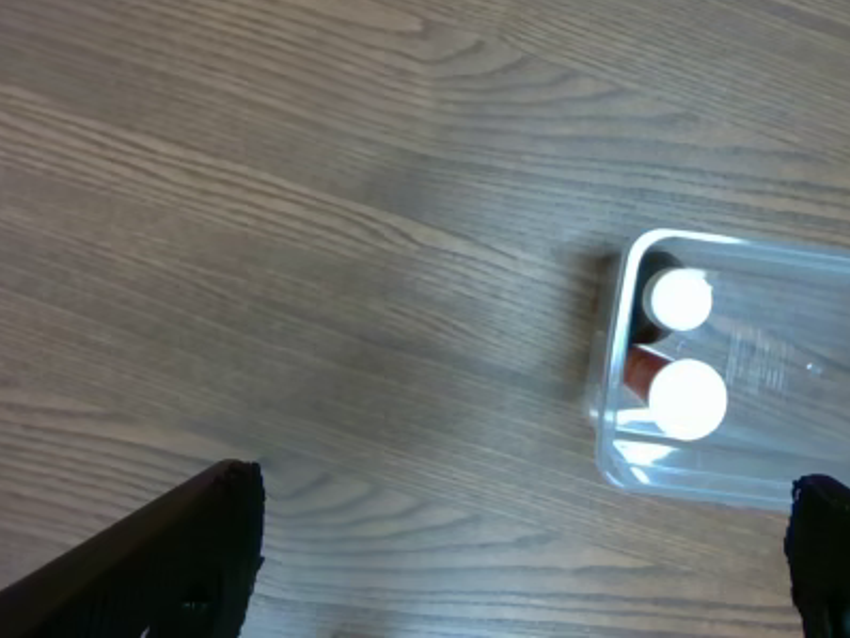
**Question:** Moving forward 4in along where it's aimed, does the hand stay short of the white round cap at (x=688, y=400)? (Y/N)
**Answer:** Y

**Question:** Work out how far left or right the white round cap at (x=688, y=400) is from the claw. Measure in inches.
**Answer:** It's 2.8in right.

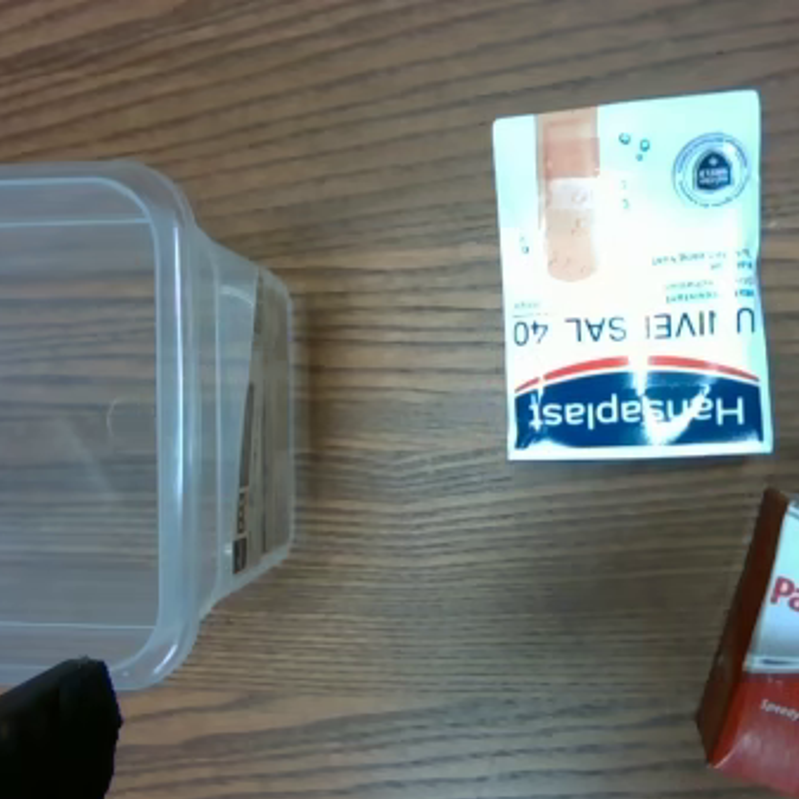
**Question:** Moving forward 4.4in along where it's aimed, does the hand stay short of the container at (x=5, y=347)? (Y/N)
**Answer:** Y

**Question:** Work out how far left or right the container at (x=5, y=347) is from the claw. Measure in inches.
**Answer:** It's 7.4in left.

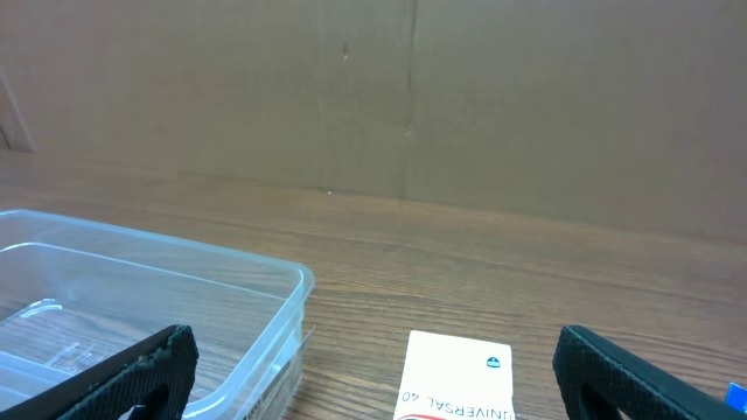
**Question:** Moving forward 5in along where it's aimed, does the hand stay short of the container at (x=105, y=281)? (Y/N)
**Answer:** Y

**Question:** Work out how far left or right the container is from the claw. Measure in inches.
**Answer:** It's 10.4in left.

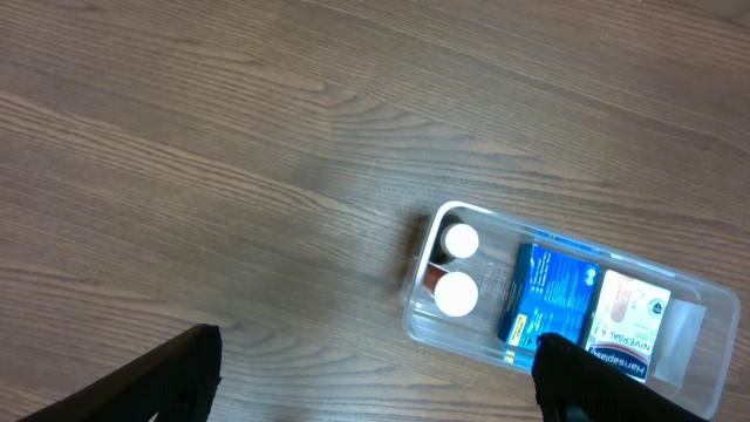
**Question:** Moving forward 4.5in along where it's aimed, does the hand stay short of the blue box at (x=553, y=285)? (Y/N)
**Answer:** Y

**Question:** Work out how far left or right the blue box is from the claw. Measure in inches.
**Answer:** It's 7.6in right.

